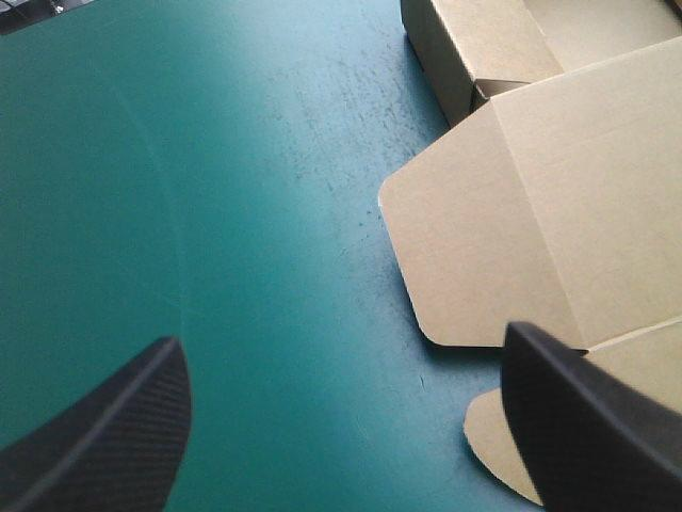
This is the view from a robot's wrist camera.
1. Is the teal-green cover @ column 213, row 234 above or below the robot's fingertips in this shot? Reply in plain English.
In the shot, the teal-green cover @ column 213, row 234 is above the robot's fingertips.
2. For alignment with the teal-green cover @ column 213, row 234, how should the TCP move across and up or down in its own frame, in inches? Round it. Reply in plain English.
To center the teal-green cover @ column 213, row 234 on the tool axis, the gripper moves 4 inches to the left and 4 inches down.
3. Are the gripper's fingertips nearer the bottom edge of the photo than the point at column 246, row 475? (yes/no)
No.
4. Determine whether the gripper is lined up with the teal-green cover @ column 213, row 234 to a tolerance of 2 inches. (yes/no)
No
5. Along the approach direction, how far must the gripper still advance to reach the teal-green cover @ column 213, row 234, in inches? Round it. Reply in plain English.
The approach-axis offset between the TCP and the teal-green cover @ column 213, row 234 is 14 inches.
